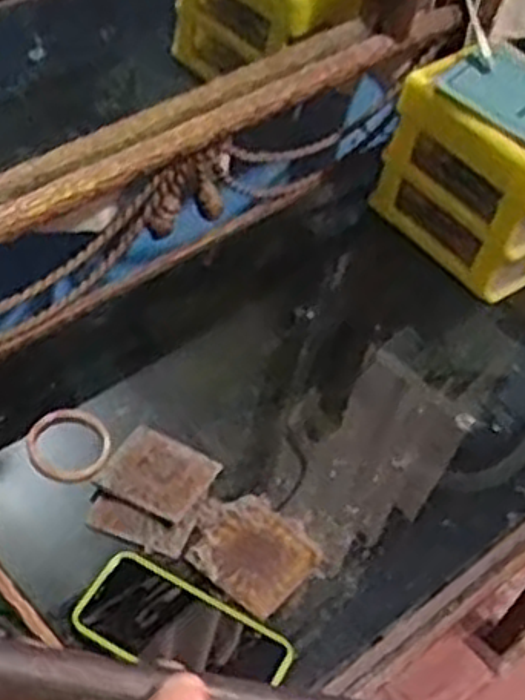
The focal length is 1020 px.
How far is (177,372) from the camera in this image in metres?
1.042

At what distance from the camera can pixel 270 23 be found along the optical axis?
1.111 meters

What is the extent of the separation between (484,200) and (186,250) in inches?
11.09

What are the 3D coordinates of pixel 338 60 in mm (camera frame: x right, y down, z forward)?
(68, -269, 1014)

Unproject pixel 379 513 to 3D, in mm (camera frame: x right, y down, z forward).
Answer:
(97, 137, 852)

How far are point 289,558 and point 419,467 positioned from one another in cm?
16.1

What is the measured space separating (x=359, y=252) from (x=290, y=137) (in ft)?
0.533

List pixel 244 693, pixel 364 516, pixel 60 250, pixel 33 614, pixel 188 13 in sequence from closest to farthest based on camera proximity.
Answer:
pixel 244 693 < pixel 33 614 < pixel 364 516 < pixel 60 250 < pixel 188 13

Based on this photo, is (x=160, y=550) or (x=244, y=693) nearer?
(x=244, y=693)

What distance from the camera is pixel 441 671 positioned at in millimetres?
1503

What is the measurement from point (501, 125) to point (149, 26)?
50.3 centimetres

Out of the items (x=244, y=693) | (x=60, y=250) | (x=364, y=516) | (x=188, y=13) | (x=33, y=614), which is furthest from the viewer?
(x=188, y=13)

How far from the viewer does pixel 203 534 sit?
0.807 metres

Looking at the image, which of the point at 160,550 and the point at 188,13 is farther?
the point at 188,13

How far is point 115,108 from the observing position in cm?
126.5

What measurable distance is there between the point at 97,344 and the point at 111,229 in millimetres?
144

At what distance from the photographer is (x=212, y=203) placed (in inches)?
39.08

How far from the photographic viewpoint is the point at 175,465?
0.830 meters

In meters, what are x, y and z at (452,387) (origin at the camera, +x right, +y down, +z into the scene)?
(0.192, 0.041, 1.072)

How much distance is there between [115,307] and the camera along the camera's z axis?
1.054 m

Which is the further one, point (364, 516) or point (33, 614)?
point (364, 516)

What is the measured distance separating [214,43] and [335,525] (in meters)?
0.604

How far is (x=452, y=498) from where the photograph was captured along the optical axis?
0.892m
